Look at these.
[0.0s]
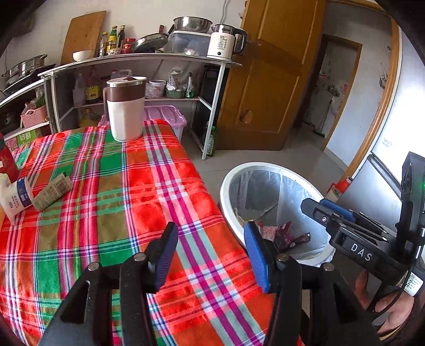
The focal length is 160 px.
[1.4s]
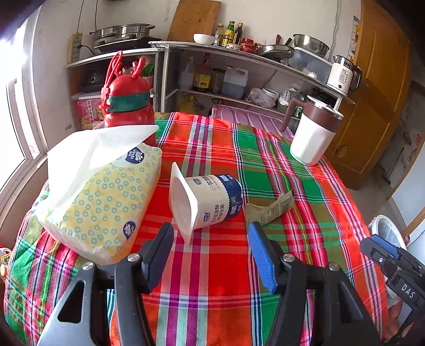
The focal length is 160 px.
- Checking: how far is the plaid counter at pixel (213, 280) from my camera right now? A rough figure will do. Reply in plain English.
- The distance from the camera to the plaid counter at pixel (213, 280) is 13 cm.
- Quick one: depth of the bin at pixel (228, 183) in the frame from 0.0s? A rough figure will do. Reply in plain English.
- The bin at pixel (228, 183) in the frame from 0.0s has a depth from the camera of 27 cm.
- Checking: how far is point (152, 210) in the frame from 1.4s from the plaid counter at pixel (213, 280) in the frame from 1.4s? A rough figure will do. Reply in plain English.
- The distance of point (152, 210) in the frame from 1.4s from the plaid counter at pixel (213, 280) in the frame from 1.4s is about 10 cm.
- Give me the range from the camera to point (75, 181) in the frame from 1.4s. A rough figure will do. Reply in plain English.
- The z-distance from the camera to point (75, 181) in the frame from 1.4s is 10 cm.
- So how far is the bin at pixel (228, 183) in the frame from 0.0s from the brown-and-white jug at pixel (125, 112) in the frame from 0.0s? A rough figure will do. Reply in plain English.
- Taking depth into account, the bin at pixel (228, 183) in the frame from 0.0s and the brown-and-white jug at pixel (125, 112) in the frame from 0.0s are 24 cm apart.
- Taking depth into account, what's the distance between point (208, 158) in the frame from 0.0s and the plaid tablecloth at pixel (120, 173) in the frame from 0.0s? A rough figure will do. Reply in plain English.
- The vector from point (208, 158) in the frame from 0.0s to the plaid tablecloth at pixel (120, 173) in the frame from 0.0s has a length of 100 cm.
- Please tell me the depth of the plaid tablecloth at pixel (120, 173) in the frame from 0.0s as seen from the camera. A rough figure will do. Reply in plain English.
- Relative to the camera, the plaid tablecloth at pixel (120, 173) in the frame from 0.0s sits at a depth of 24 cm.
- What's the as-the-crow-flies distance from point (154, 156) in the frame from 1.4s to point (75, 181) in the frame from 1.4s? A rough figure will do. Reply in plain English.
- The straight-line distance between point (154, 156) in the frame from 1.4s and point (75, 181) in the frame from 1.4s is 9 cm.
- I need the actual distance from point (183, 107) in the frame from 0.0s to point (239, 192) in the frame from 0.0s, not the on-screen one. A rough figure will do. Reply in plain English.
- The estimated distance from point (239, 192) in the frame from 0.0s to point (183, 107) in the frame from 0.0s is 113 cm.
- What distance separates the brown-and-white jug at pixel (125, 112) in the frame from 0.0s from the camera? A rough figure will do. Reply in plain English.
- The distance between the camera and the brown-and-white jug at pixel (125, 112) in the frame from 0.0s comes out to 27 cm.
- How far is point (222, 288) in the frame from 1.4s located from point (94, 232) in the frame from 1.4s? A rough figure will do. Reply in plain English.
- distance from point (222, 288) in the frame from 1.4s to point (94, 232) in the frame from 1.4s is roughly 12 cm
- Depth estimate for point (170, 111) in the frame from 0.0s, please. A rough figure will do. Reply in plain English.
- Seen from the camera, point (170, 111) in the frame from 0.0s lies at a depth of 99 cm.
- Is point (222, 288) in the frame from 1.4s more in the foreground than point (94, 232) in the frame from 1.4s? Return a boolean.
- False
